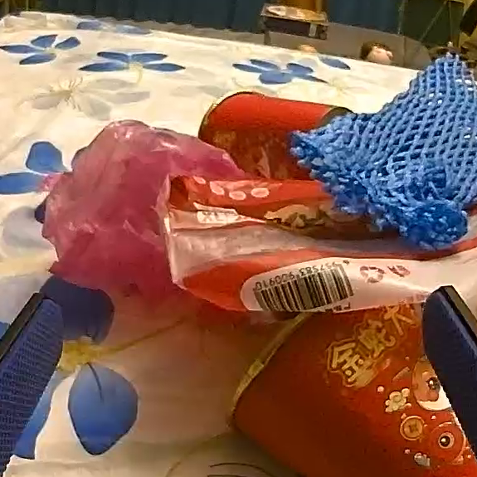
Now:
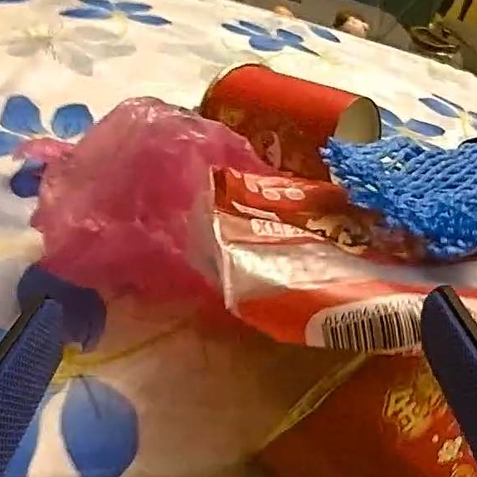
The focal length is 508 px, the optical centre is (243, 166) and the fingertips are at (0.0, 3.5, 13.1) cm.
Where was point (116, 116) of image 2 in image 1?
[102, 137]
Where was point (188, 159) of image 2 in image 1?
[167, 169]
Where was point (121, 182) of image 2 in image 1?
[110, 192]
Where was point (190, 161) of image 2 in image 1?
[168, 170]
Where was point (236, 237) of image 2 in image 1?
[184, 226]
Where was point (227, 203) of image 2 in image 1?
[186, 203]
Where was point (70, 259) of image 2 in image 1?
[74, 263]
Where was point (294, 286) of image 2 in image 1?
[227, 259]
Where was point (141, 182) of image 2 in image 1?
[126, 191]
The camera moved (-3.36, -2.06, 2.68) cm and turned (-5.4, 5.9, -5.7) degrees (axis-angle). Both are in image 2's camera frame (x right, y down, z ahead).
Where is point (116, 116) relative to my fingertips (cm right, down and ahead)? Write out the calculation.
Match in image 1: (102, 137)
Lens distortion: small
Without the rotation = (102, 137) rotated by (5.4, -5.9, 5.7) degrees = (48, 69)
Shift in x = 48 - 116 = -68 px
Pixels from centre = 48 - 243 = -195 px
Depth = (focal length * move right - pixels from centre * move ahead) / shift = (508 * (-3.36) - (-195) * 2.68) / (-68) = (-1706.88 - (-522.6)) / (-68) = -1184.28 / (-68) = 17.4 cm
Right of the camera = (x - centre x) * depth / focal length = (116 - 243) * 17.4 / 508 = -4.3 cm
Down from the camera = (y - centre y) * depth / focal length = (116 - 166) * 17.4 / 508 = -1.7 cm
Offset = (right, down, depth) - fingertips = (-4.3, -1.7, 17.4) - (0.0, 3.5, 13.1) = (-4.3, -5.2, 4.3) cm
If I closed now, would that point be between the fingertips? no
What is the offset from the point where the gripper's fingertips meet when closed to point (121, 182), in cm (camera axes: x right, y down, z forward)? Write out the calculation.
Match in image 1: (110, 192)
Lens distortion: small
Without the rotation = (110, 192) rotated by (5.4, -5.9, 5.7) degrees = (53, 128)
Shift in x = 53 - 121 = -68 px
Pixels from centre = 53 - 243 = -190 px
Depth = (focal length * move right - pixels from centre * move ahead) / shift = (508 * (-3.36) - (-190) * 2.68) / (-68) = (-1706.88 - (-509.2)) / (-68) = -1197.68 / (-68) = 17.6 cm
Right of the camera = (x - centre x) * depth / focal length = (121 - 243) * 17.6 / 508 = -4.2 cm
Down from the camera = (y - centre y) * depth / focal length = (182 - 166) * 17.6 / 508 = 0.6 cm
Offset = (right, down, depth) - fingertips = (-4.2, 0.6, 17.6) - (0.0, 3.5, 13.1) = (-4.2, -2.9, 4.5) cm
If I closed now, would that point be between the fingertips? no
